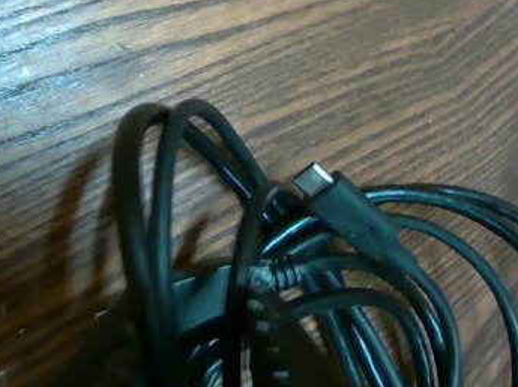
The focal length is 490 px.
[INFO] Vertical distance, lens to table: 4.7 in
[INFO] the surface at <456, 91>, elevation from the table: 0.0 in
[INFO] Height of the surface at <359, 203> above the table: 1.0 in
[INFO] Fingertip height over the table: 1.1 in
